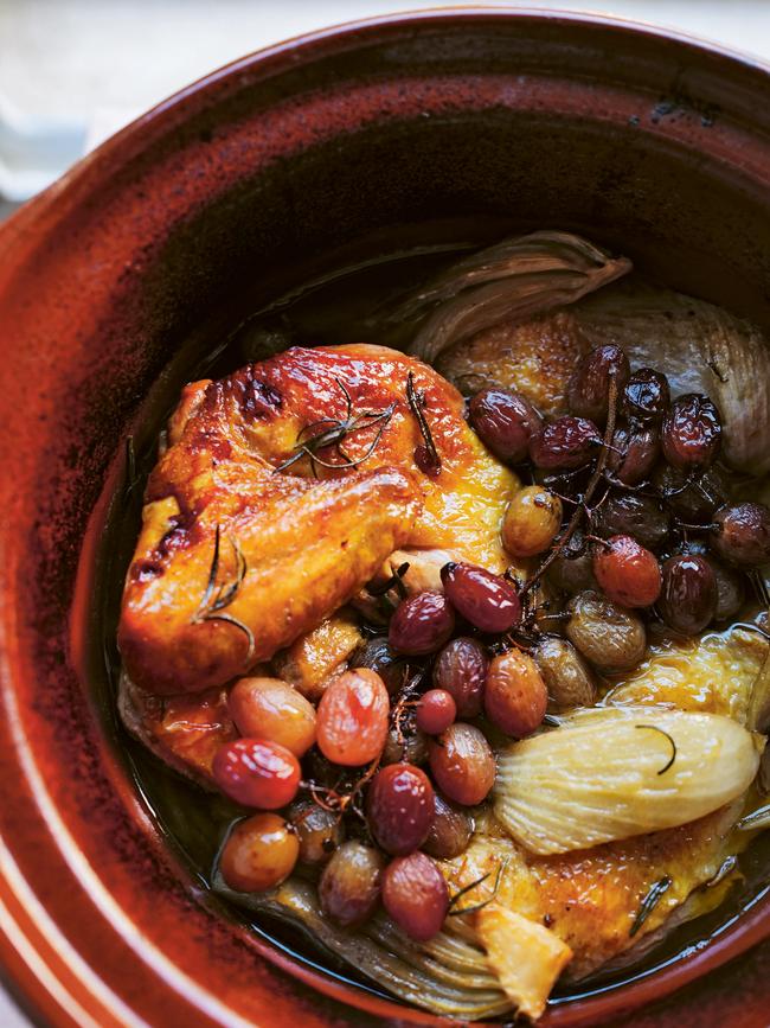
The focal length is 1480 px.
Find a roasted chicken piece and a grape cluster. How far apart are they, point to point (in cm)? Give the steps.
Roasted chicken piece: pixel (296, 505), depth ~ 34.7 cm
Grape cluster: pixel (380, 757), depth ~ 34.5 cm
Gap in the image plane ~ 6.2 cm
Depth gap = 34.7 - 34.5 = 0.2 cm
Straight-line distance = sqrt(gap in the image plane**2 + depth gap**2) = sqrt(6.2**2 + 0.2**2) = 6.2 cm
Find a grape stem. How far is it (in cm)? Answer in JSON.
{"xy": [586, 493], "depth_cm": 36.1}
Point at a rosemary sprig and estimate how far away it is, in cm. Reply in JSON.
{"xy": [224, 593], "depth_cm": 33.7}
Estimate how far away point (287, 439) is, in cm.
35.6
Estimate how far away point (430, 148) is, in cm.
36.2
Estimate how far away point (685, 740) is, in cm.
34.5
